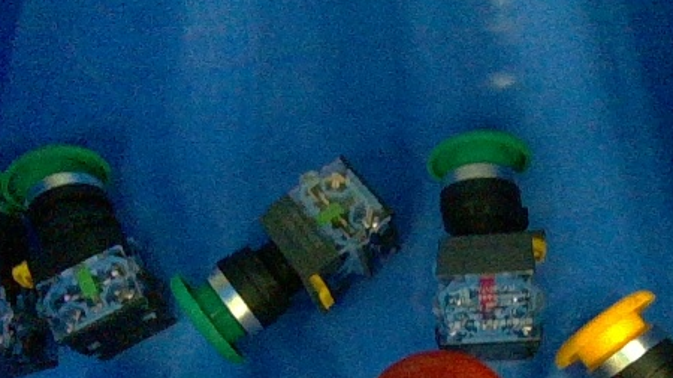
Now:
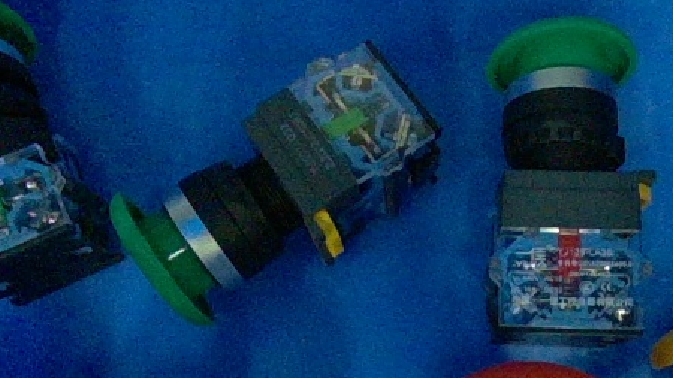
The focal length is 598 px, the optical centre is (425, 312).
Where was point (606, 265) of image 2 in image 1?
[513, 296]
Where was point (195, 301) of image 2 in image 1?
[231, 344]
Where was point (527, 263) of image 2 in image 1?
[457, 299]
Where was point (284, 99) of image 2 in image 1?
[285, 201]
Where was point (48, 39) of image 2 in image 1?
[118, 170]
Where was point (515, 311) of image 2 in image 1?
[452, 334]
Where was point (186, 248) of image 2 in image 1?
[223, 308]
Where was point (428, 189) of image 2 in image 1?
[394, 254]
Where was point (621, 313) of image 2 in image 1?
[526, 329]
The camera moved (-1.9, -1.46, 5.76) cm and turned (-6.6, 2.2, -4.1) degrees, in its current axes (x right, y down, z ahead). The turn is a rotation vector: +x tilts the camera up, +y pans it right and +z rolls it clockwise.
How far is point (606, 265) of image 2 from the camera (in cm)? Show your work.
In image 1: (513, 296)
Lens distortion: small
Corrected for the turn = (513, 296) rotated by (6.6, -2.2, 4.1) degrees = (494, 232)
Shift in x = 494 − 606 = -112 px
Pixels from centre = 494 − 425 = 69 px
Depth = (focal length × move right − pixels from centre × move ahead) / shift = (598 × (-1.9) − 69 × 5.76) / (-112) = (-1136.2 − 397.44) / (-112) = -1533.64 / (-112) = 13.7 cm
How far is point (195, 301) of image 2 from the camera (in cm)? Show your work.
In image 1: (231, 344)
Lens distortion: small
Corrected for the turn = (231, 344) rotated by (6.6, -2.2, 4.1) degrees = (206, 260)
Shift in y = 260 − 301 = -41 px
Pixels from centre = 260 − 312 = -52 px
Depth = (focal length × move down − pixels from centre × move ahead) / shift = (598 × (-1.46) − (-52) × 5.76) / (-41) = (-873.08 − (-299.52)) / (-41) = -573.56 / (-41) = 14.0 cm
